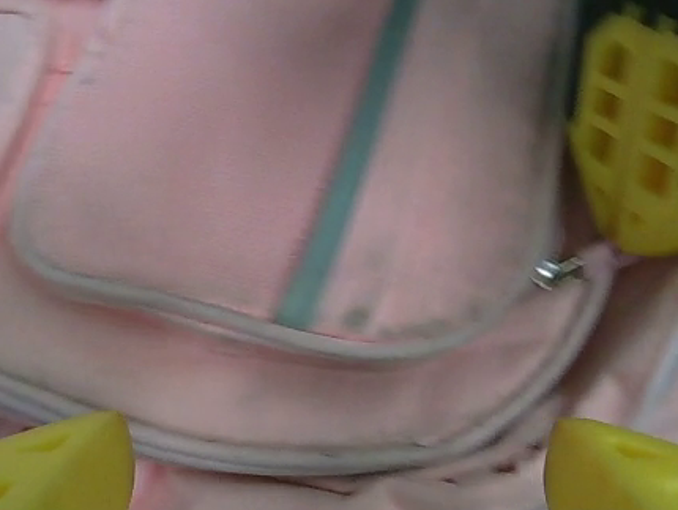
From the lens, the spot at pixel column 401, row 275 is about 16.1 centimeters away.
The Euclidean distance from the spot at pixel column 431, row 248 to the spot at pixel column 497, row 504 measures 6.6 centimeters.
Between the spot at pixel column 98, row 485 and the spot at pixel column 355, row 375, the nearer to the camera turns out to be the spot at pixel column 98, row 485.
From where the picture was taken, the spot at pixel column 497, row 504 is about 15.7 centimeters away.
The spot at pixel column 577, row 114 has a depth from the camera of 16.9 centimeters.
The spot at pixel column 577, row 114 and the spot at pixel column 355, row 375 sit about 9.3 centimeters from each other.
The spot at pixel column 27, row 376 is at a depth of 16.7 centimeters.
